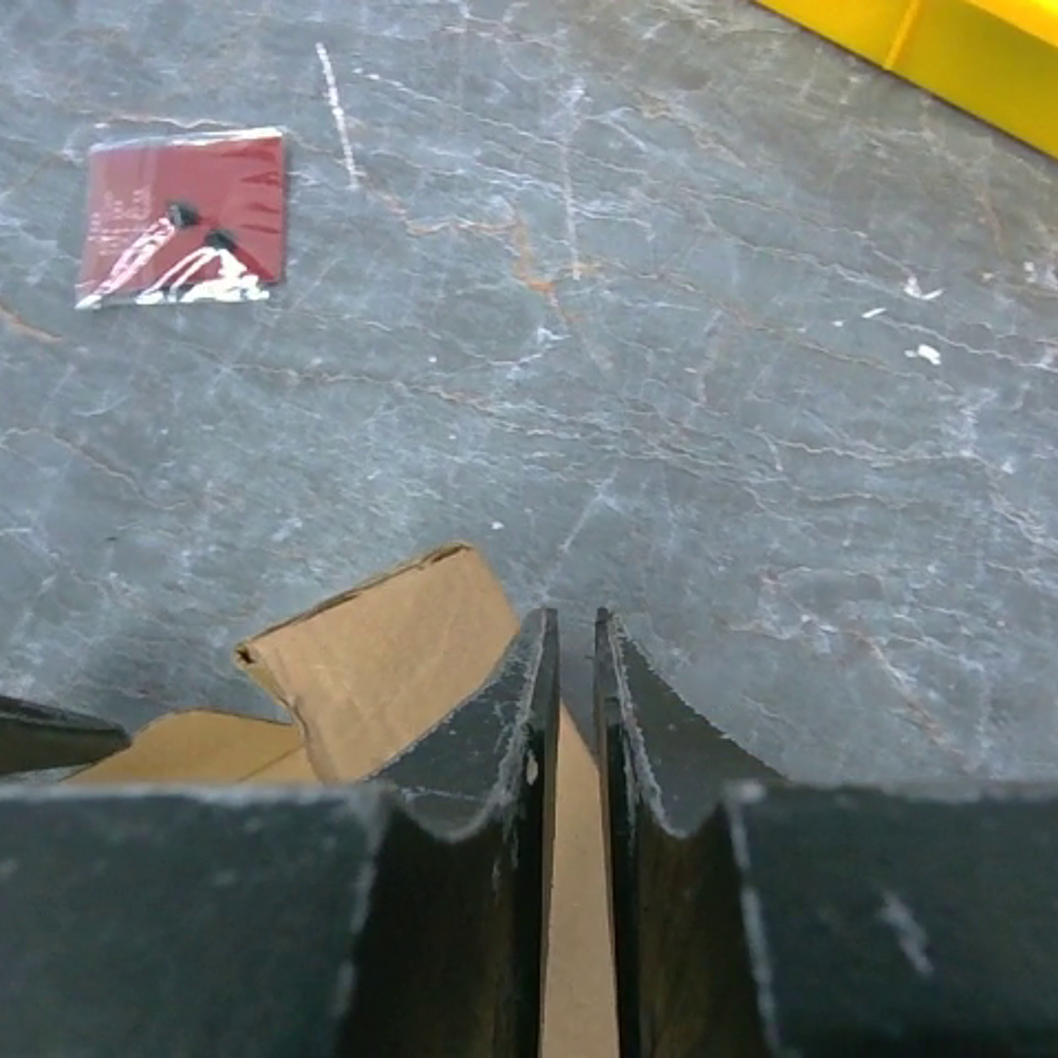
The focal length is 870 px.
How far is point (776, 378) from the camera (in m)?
0.287
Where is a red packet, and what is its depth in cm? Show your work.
Position in the image: (186, 210)
Endpoints: (87, 222), (283, 213)
Size in pixels = √((283 − 87)² + (222 − 213)²) = 196 px
True size ≈ 7.1 cm
Depth = focal length × true size / size in pixels = 870 × 7.1 / 196 = 31.5 cm
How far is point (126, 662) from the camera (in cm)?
26.4
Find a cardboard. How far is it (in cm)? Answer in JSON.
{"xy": [373, 666], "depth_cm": 16.5}
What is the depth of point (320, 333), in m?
0.294
